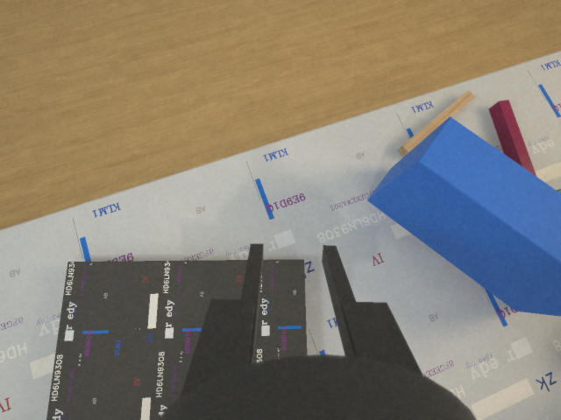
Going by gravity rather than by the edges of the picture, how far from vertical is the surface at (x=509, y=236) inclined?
0 degrees
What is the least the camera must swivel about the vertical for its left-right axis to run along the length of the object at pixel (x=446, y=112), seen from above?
40 degrees
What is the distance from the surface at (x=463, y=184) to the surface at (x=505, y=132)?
0.181 metres
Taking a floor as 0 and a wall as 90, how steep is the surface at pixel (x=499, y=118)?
89 degrees
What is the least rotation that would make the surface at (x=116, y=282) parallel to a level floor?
0 degrees
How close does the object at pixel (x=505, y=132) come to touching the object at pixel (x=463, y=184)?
0.066 metres
